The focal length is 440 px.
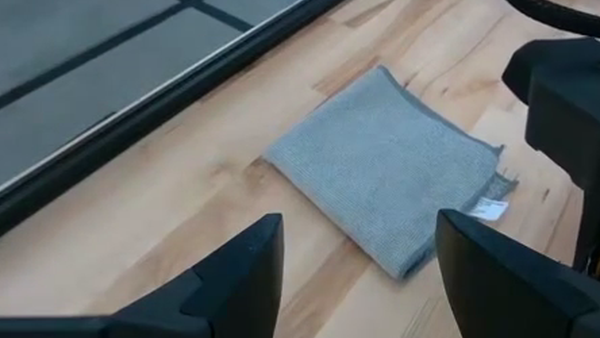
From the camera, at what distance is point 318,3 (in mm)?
537

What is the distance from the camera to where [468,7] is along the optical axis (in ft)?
1.816

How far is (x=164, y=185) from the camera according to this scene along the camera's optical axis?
1.207 feet

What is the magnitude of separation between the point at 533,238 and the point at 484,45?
262 mm

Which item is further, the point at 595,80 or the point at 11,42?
the point at 11,42

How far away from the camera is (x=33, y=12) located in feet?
7.202

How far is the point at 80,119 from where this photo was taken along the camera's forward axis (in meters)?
1.693

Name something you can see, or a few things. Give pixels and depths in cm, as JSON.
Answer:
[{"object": "grey cloth", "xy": [388, 171], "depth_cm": 35.5}]

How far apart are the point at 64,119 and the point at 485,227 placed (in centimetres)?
186.6

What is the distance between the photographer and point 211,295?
66 mm

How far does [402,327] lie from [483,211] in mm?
117

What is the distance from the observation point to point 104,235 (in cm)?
33.8

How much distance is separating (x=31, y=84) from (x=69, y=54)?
0.742 ft

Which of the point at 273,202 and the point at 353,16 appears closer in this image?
the point at 273,202

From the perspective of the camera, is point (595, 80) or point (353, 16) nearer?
point (595, 80)

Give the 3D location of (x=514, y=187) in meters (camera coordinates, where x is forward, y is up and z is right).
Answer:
(0.364, -0.015, 0.182)

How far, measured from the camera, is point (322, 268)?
0.319 meters

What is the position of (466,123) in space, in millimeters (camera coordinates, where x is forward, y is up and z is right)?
(413, 44, 161)
